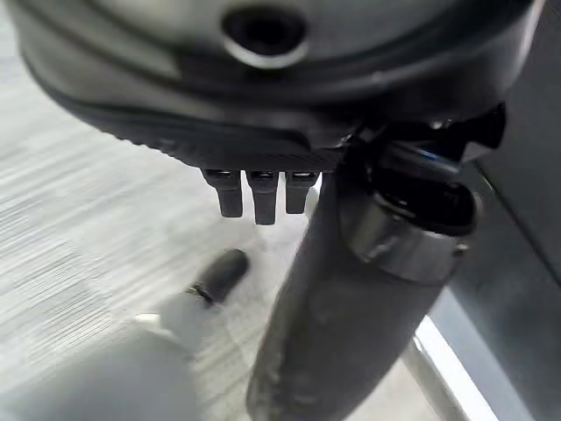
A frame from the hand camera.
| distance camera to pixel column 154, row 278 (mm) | 543 |
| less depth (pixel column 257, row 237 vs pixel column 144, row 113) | pixel column 144, row 113 |
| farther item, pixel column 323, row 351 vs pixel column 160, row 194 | pixel column 160, row 194 |
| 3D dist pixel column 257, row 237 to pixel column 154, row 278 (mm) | 225 |
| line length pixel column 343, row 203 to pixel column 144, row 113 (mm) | 47 |
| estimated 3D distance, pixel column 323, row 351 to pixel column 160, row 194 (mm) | 589 |
